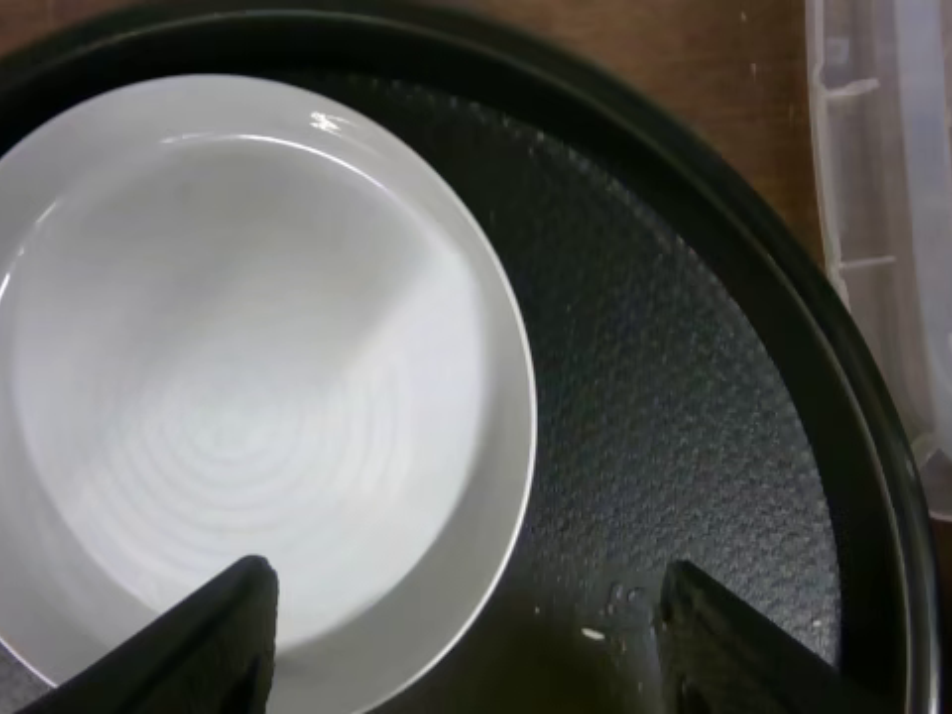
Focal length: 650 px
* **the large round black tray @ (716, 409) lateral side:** Right.
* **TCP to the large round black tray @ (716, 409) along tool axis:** 8.7cm.
